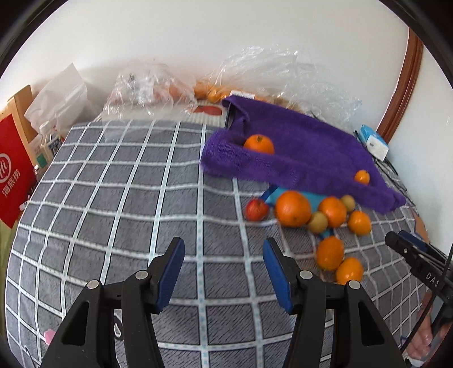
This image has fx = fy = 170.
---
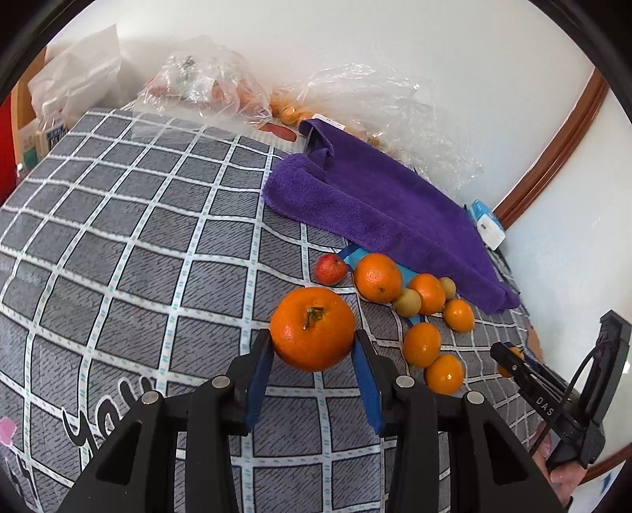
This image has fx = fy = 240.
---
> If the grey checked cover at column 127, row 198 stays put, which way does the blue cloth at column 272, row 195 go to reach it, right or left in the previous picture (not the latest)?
Left
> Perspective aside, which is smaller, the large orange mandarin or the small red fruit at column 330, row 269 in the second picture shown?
The small red fruit
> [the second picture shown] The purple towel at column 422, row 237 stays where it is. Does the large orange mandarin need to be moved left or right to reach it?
Right
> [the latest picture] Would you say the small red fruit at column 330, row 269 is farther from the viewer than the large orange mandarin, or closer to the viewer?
Farther
